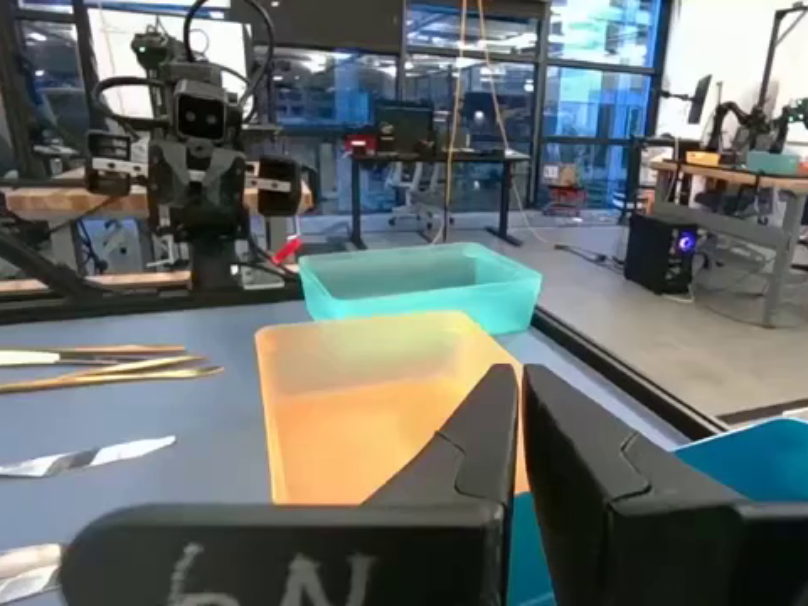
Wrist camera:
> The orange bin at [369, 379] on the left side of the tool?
Yes.
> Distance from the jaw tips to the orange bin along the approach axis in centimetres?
34.7 centimeters.
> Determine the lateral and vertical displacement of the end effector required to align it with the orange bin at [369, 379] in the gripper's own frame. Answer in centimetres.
Left 10.8 centimeters; down 18.8 centimeters.
